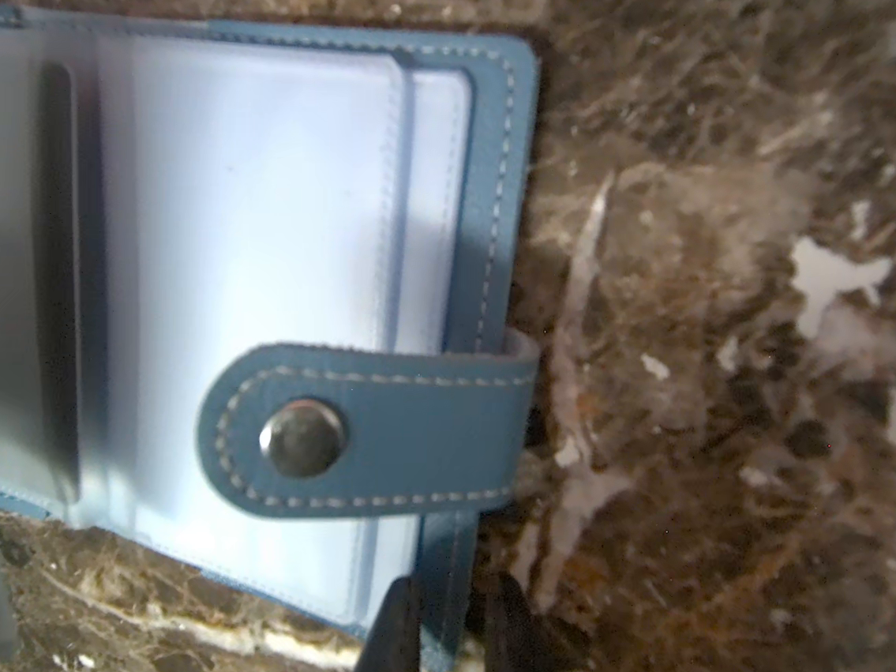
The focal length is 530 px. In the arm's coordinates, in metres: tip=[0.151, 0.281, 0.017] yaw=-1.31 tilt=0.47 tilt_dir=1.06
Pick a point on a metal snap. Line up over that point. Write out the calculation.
Metal snap: pixel (304, 435)
Going straight down, the gripper lands at: (444, 602)
Error right in the picture ~ -0.007 m
Error up in the picture ~ 0.039 m
Picture right, in the arm's axes = (cos(yaw), sin(yaw)) = (cos(-1.31), sin(-1.31)) = (0.258, -0.966)
Picture up, in the arm's axes = (-sin(yaw), cos(yaw)) = (0.966, 0.258)
Move = error right * picture right + error up * picture up = -0.007 * (0.258, -0.966) + 0.039 * (0.966, 0.258) = (0.036, 0.017) m
Target = tip + move = (0.151, 0.281) + (0.036, 0.017) = (0.187, 0.298) m
Distance to move = sqrt(0.036**2 + 0.017**2) = 0.040 m
Lined up before the move (within 0.02 m)? 0.040 >= 0.02, so no
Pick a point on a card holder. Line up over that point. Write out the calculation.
Card holder: pixel (251, 189)
Going straight down, the gripper lands at: (444, 602)
Error right in the picture ~ -0.032 m
Error up in the picture ~ 0.069 m
Picture right, in the arm's axes = (cos(yaw), sin(yaw)) = (cos(-1.31), sin(-1.31)) = (0.258, -0.966)
Picture up, in the arm's axes = (-sin(yaw), cos(yaw)) = (0.966, 0.258)
Move = error right * picture right + error up * picture up = -0.032 * (0.258, -0.966) + 0.069 * (0.966, 0.258) = (0.058, 0.049) m
Target = tip + move = (0.151, 0.281) + (0.058, 0.049) = (0.209, 0.330) m
Distance to move = sqrt(0.058**2 + 0.049**2) = 0.076 m
Lined up before the move (within 0.02 m)? 0.076 >= 0.02, so no
